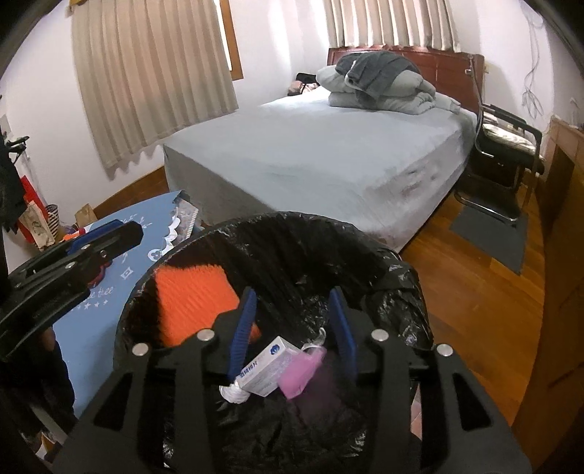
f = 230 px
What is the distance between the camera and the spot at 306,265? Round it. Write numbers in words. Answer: Thirty-two centimetres.
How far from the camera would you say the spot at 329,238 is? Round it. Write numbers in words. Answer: Twenty-eight centimetres.
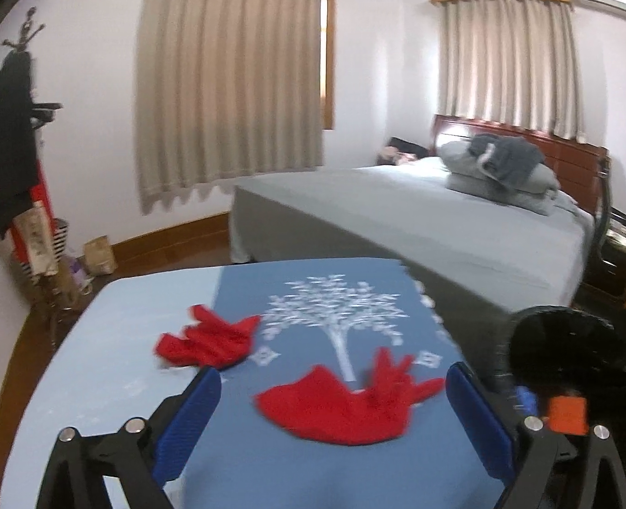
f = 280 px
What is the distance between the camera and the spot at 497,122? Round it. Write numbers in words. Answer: One hundred ninety-two centimetres.
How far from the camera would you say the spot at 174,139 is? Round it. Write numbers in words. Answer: One hundred sixty-nine centimetres.
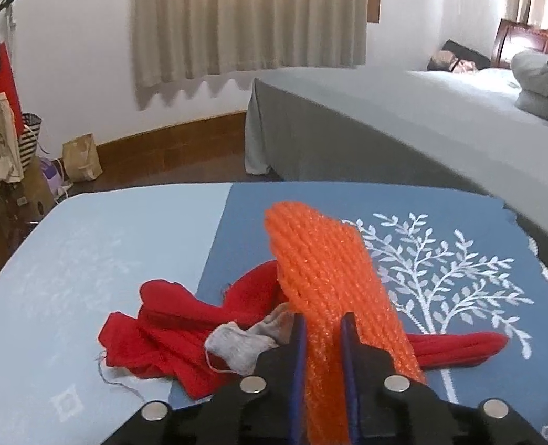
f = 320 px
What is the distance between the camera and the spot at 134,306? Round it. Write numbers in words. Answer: Twenty-three centimetres.
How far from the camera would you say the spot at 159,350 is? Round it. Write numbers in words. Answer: Eighteen centimetres.
